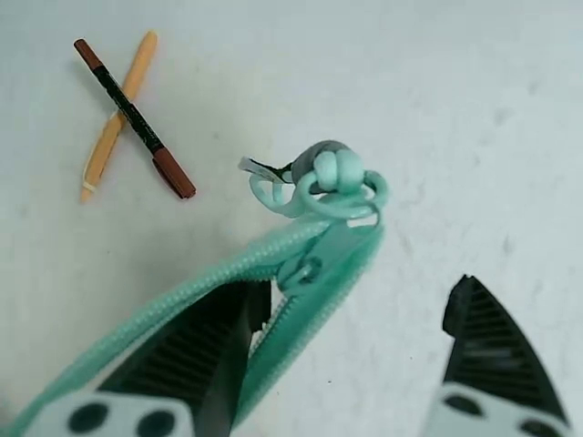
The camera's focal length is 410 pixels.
* **distance camera to the mint green pouch seen at (301, 264) (cm):** 12
* **the point at (45, 271) observed depth (cm):** 31
* **range to the point at (401, 77) (cm):** 31
* **the point at (125, 309) range from camera (cm):** 30
* **d(the point at (463, 204), the mint green pouch seen at (301, 264)) (cm):** 22
* **the point at (354, 56) distance from viewpoint (cm):** 31
